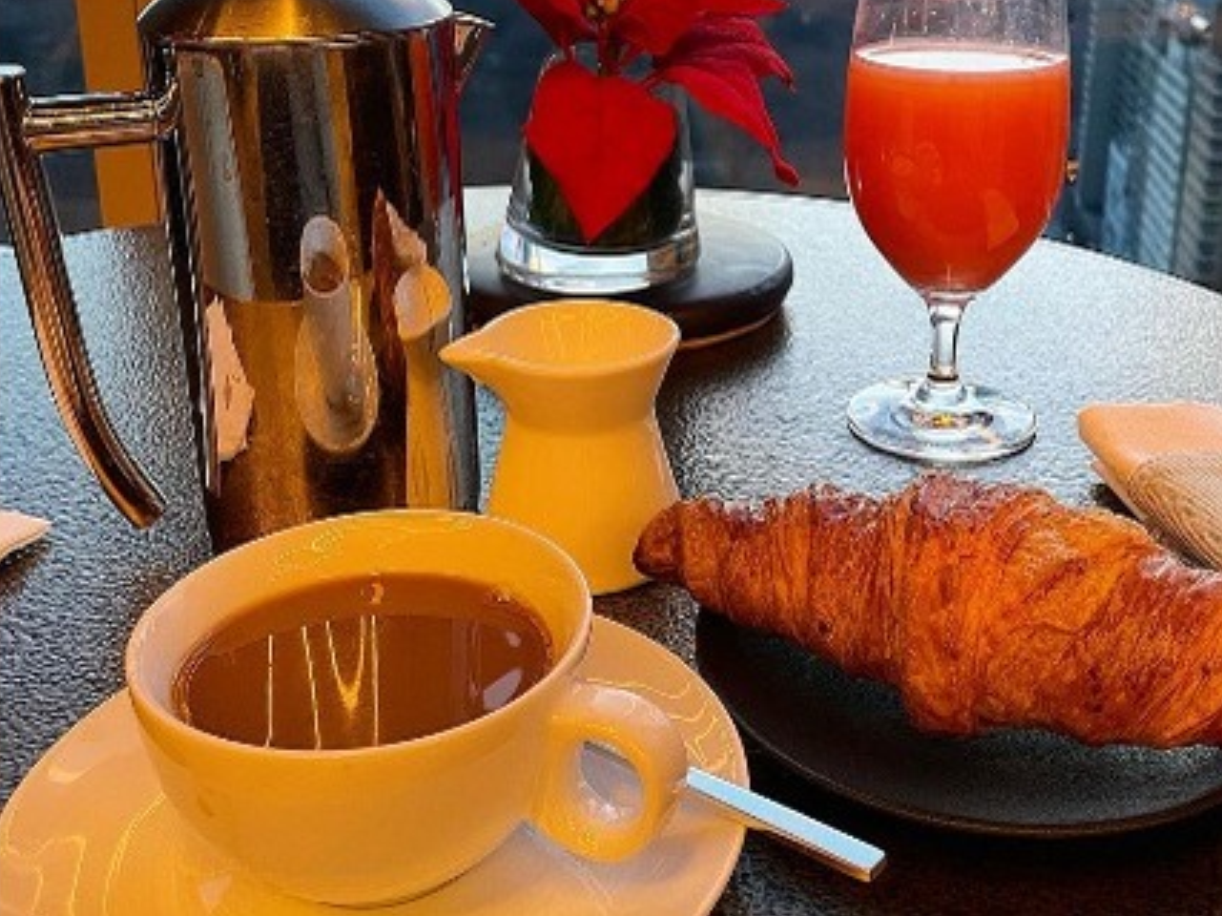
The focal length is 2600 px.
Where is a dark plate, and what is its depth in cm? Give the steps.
Location: (945, 765)
Edges: (699, 668), (1214, 805)
Size in the image = √((1214 - 699)² + (805 - 668)²) = 533 px
Real size ≈ 12.6 cm
Depth = focal length · real size / size in the image = 2600 · 12.6 / 533 = 61.5 cm
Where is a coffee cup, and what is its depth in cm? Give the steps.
Location: (402, 780)
Edges: (127, 688), (682, 751)
Size in the image = √((682 - 127)² + (751 - 688)²) = 559 px
Real size ≈ 11.9 cm
Depth = focal length · real size / size in the image = 2600 · 11.9 / 559 = 55.3 cm
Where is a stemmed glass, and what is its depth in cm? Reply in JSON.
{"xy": [951, 173], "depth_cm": 89.7}
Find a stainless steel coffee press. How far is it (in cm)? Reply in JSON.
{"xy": [281, 233], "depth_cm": 70.3}
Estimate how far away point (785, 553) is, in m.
0.649
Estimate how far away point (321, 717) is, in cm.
57.6
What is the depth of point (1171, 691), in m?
0.598
